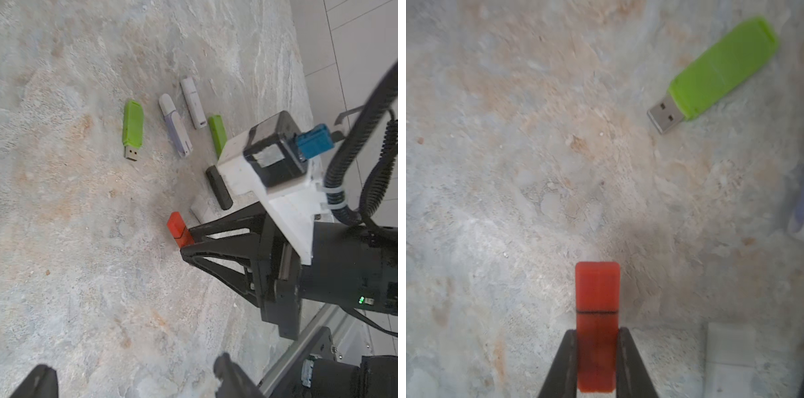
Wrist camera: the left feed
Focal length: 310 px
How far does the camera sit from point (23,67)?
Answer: 209mm
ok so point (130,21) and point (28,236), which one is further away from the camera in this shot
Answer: point (130,21)
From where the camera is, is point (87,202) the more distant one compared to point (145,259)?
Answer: no
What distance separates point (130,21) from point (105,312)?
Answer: 263mm
